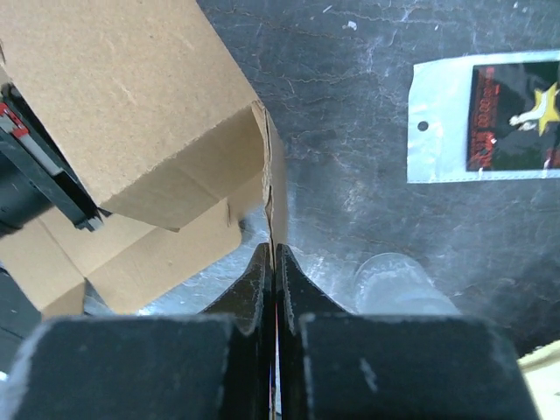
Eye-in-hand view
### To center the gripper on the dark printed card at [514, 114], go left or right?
I'd say right.

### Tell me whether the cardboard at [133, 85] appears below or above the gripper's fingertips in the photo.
In the photo, the cardboard at [133, 85] is above the gripper's fingertips.

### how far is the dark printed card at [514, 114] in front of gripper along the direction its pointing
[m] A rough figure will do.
0.14 m forward.

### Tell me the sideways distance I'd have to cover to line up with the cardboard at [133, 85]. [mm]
Best guess: 52 mm to the left.

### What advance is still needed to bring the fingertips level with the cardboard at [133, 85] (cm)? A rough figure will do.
The cardboard at [133, 85] is 4 cm ahead.

